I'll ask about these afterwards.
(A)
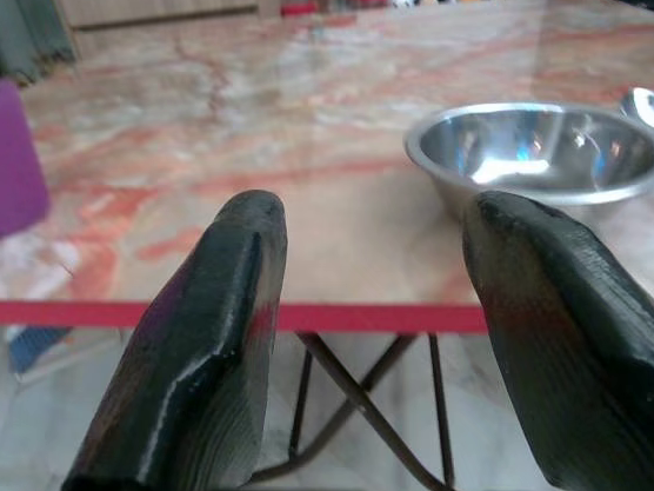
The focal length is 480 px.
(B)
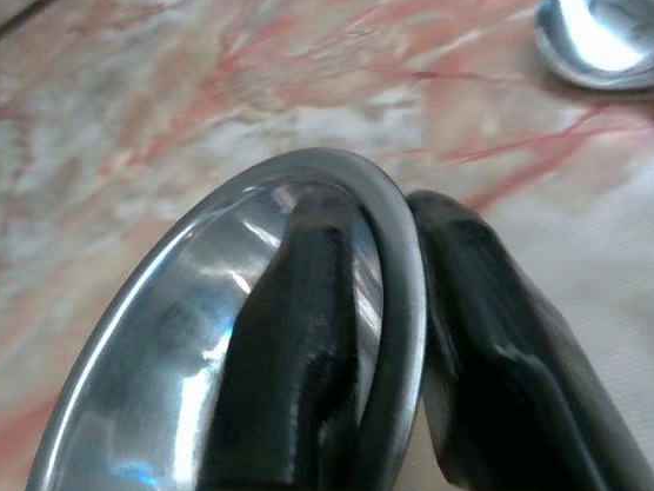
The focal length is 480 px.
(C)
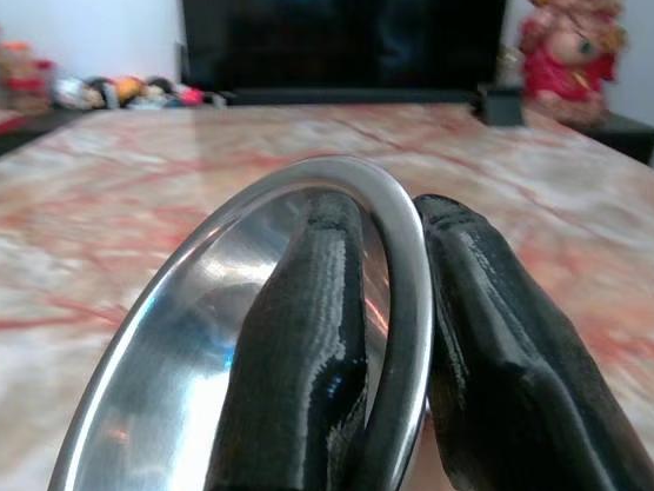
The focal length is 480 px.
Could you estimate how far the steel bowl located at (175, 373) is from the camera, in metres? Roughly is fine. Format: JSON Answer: {"result_m": 0.16}
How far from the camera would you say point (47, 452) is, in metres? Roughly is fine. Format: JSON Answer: {"result_m": 0.22}
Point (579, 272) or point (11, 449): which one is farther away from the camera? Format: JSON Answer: {"result": "point (579, 272)"}
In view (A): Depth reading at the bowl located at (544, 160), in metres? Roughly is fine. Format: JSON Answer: {"result_m": 0.28}
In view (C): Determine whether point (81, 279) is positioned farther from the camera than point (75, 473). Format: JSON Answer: {"result": true}
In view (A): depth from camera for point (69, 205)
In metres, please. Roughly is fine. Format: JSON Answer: {"result_m": 0.32}
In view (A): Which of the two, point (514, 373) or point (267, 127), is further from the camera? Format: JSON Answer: {"result": "point (267, 127)"}
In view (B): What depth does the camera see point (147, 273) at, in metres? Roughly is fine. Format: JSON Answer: {"result_m": 0.16}
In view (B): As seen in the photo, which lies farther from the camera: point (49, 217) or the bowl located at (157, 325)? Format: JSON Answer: {"result": "point (49, 217)"}
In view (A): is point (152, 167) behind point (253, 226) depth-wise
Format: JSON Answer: {"result": true}
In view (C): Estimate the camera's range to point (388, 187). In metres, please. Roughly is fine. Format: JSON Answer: {"result_m": 0.10}
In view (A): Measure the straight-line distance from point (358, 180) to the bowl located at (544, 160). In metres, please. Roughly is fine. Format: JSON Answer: {"result_m": 0.11}
